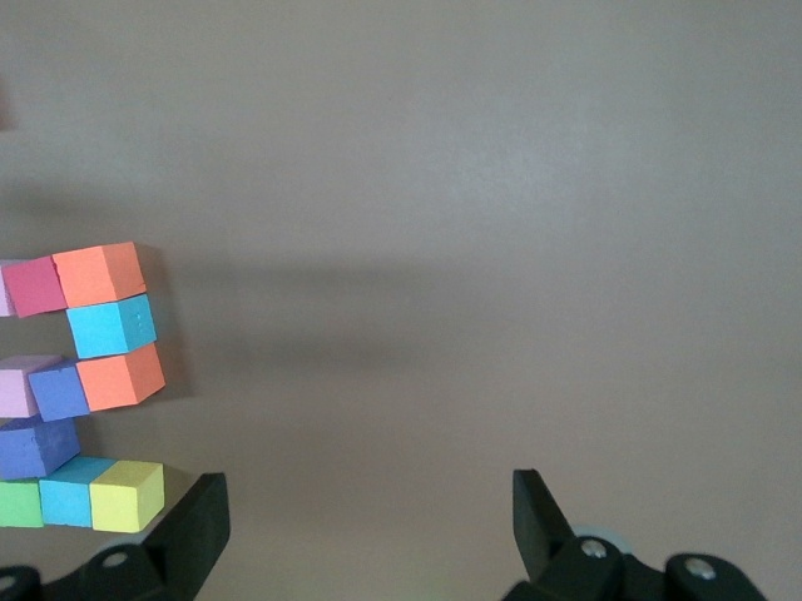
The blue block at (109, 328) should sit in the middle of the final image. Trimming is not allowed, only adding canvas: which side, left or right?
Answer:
Left.
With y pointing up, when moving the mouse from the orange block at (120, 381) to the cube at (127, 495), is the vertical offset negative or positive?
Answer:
Negative.
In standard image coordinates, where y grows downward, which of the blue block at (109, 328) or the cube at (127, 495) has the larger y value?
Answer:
The cube.
